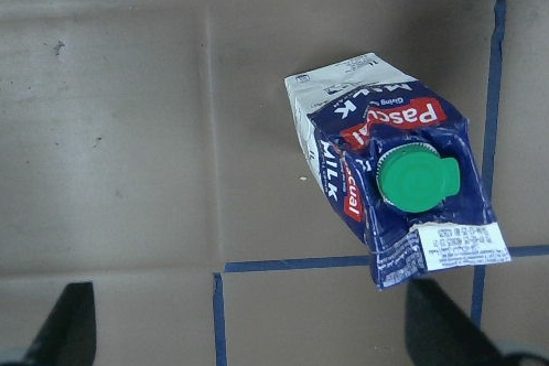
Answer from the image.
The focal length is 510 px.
Query: What's the distance from the claw tips to the milk at (396, 174)? Answer in mm.
Result: Approx. 112 mm
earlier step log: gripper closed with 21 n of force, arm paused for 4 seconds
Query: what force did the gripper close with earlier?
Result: 21 n
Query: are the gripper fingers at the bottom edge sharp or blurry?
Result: blurry and dark
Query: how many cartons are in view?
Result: just one
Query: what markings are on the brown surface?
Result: it has straight strips of blue tape stuck across it.
